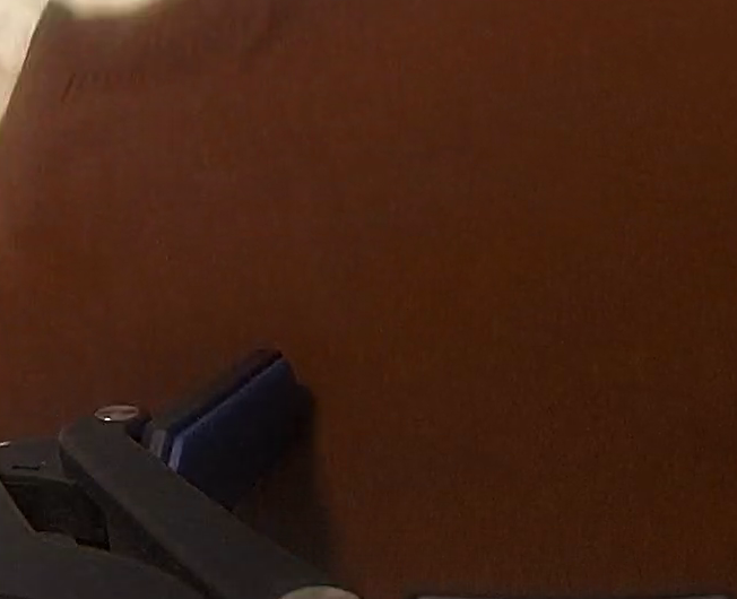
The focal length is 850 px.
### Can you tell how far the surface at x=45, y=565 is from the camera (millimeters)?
71 mm.

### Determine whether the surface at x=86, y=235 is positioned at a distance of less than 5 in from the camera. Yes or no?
No.

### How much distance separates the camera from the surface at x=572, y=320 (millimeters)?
153 mm.

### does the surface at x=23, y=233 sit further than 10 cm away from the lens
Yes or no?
Yes.

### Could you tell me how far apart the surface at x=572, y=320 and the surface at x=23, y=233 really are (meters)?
0.143 m.

